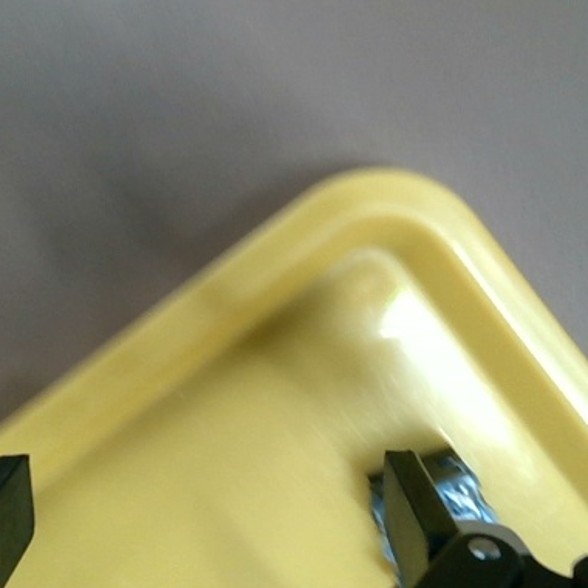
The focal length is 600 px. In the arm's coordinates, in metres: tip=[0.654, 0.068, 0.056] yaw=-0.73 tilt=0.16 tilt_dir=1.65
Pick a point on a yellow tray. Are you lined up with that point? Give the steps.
Yellow tray: at (215, 399)
Spot straight below the gripper: (235, 407)
Gap right in the image ≈ -0.008 m
Gap up in the image ≈ 0.003 m
Image right, in the arm's axes = (cos(yaw), sin(yaw)) = (cos(-0.73), sin(-0.73)) = (0.745, -0.667)
Image up, in the arm's axes = (-sin(yaw), cos(yaw)) = (0.667, 0.745)
Move = gap right * image right + gap up * image up = -0.008 * (0.745, -0.667) + 0.003 * (0.667, 0.745) = (-0.004, 0.008) m
Target = tip + move = (0.654, 0.068) + (-0.004, 0.008) = (0.650, 0.076) m
Length of the move = sqrt((-0.004)^2 + 0.008^2) = 0.009 m
Lined up (within 0.02 m)? 0.009 < 0.02, so yes
